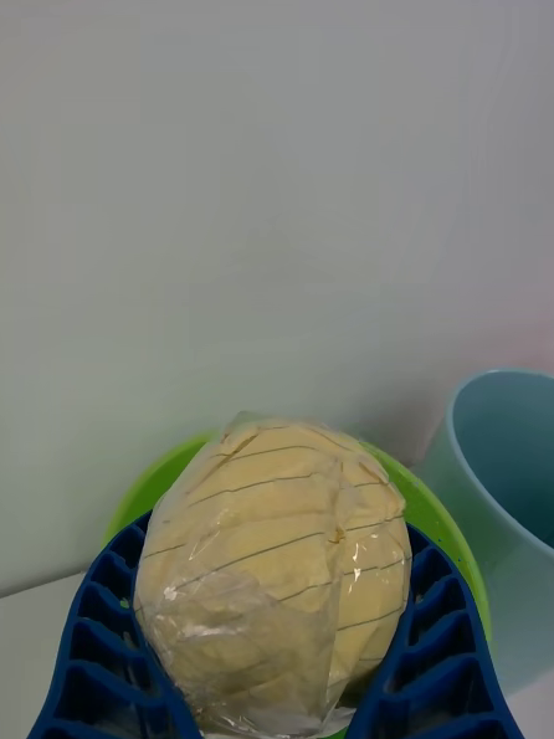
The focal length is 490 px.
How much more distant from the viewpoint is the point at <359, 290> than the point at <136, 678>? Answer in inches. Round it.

10 inches

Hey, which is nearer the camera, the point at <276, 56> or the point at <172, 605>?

the point at <172, 605>

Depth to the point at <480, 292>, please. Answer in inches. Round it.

16 inches

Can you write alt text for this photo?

Dark blue ribbed gripper fingers hold a crumpled, pale yellow lined bundle with a clear wrapping above a bright green round container.

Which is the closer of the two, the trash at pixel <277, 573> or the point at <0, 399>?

the trash at pixel <277, 573>

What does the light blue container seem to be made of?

It seems to be made of smooth plastic.

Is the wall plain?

Yes, the wall is plain, with no pattern or pictures on it.

